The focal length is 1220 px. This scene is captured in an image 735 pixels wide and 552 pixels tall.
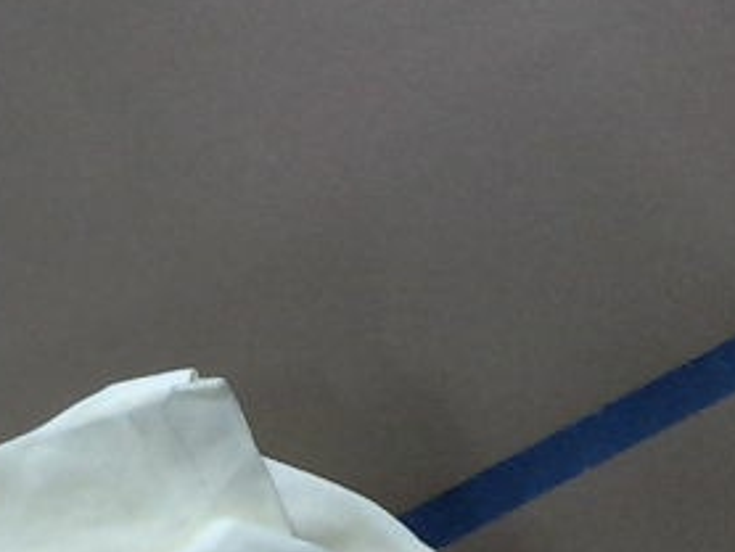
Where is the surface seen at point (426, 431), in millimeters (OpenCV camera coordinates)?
(13, 34, 274)

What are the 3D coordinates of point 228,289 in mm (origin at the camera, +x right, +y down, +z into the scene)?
(-32, 3, 284)

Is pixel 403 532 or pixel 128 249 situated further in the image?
pixel 128 249

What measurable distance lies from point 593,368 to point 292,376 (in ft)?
0.218

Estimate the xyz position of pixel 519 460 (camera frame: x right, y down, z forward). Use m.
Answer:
(0.032, 0.039, 0.270)

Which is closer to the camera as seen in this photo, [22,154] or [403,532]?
[403,532]

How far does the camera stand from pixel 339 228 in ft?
0.921

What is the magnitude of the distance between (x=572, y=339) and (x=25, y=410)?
128mm

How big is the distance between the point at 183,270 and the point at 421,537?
0.080 m

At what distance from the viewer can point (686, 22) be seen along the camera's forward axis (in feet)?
0.891

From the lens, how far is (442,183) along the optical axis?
0.278m

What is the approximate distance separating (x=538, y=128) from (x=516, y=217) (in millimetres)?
21

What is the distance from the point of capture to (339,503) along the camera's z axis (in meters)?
0.269

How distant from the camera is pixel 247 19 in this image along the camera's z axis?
288mm

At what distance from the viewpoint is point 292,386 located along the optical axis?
0.918 ft

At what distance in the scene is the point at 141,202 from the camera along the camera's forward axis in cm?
28.9

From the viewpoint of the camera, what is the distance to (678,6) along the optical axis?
0.272 meters

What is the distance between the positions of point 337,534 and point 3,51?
0.467 feet

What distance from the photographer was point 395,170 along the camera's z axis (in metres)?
0.280

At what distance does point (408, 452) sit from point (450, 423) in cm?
1.1
